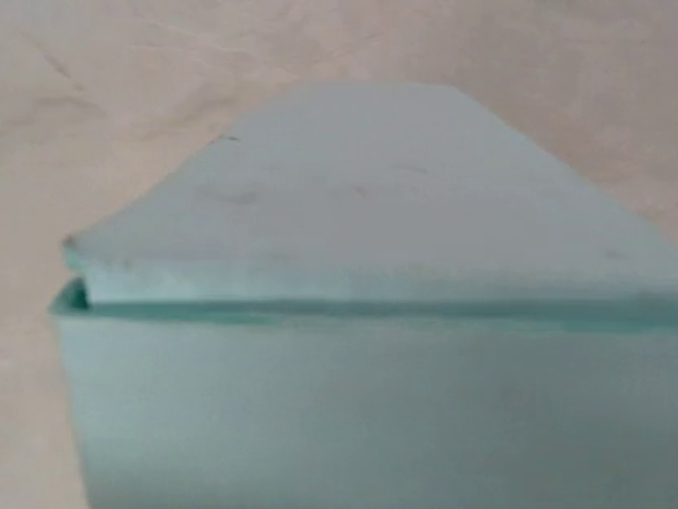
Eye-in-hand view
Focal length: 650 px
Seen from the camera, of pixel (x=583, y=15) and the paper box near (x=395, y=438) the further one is pixel (x=583, y=15).
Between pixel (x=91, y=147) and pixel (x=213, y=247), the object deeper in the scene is pixel (x=91, y=147).
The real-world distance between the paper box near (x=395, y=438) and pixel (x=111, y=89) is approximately 24 cm.
